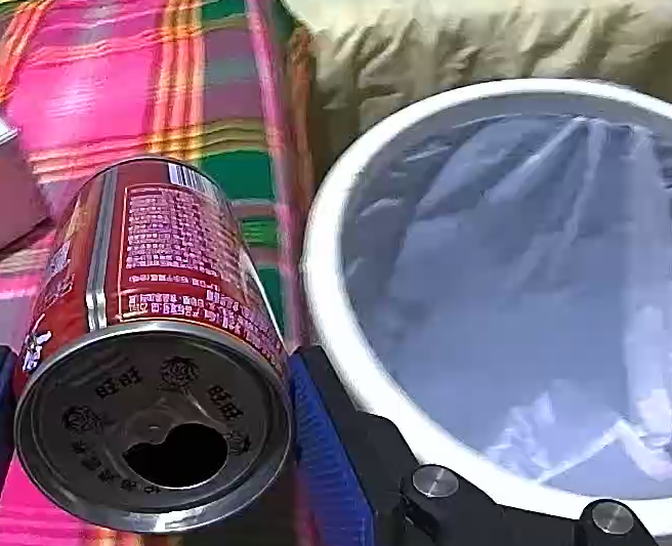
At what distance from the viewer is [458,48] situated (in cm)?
59.3

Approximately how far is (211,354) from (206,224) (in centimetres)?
3.7

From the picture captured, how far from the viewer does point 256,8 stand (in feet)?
1.374

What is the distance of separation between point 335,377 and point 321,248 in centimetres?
13.2

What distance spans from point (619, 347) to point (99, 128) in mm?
330

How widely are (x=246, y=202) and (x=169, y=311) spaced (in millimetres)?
179

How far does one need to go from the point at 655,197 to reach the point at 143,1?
1.264 ft

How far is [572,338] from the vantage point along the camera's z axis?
361 millimetres

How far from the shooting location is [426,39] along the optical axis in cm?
58.4

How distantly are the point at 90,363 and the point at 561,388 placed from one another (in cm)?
33.1

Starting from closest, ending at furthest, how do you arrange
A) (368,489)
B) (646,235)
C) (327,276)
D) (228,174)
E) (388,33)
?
(368,489)
(327,276)
(228,174)
(646,235)
(388,33)

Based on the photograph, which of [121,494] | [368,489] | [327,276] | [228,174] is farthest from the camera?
[228,174]

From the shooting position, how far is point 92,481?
102mm

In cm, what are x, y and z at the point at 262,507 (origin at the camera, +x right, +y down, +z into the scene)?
(-1.8, 6.9, 17.7)

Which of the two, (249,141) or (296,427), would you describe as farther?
(249,141)

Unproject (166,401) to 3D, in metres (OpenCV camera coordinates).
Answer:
(-0.027, 0.021, 0.099)

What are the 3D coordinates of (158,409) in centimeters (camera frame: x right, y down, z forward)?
(-2.8, 2.3, 9.9)

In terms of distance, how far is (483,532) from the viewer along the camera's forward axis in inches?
3.02

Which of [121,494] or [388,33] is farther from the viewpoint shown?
[388,33]

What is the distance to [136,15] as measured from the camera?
425 mm

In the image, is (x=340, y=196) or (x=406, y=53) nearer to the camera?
(x=340, y=196)

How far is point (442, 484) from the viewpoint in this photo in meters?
0.085

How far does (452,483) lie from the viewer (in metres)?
0.085
